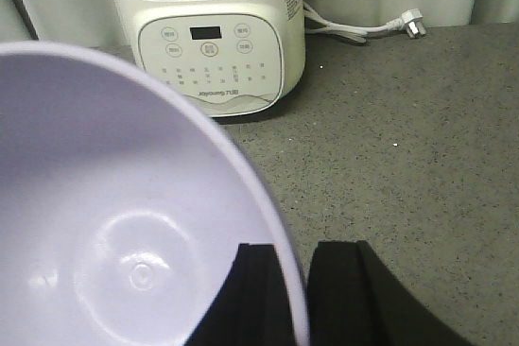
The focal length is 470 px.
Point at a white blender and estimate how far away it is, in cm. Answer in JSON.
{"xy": [211, 8], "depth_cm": 45.7}
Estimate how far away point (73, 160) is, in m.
0.144
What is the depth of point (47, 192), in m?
0.149
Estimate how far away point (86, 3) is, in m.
0.657
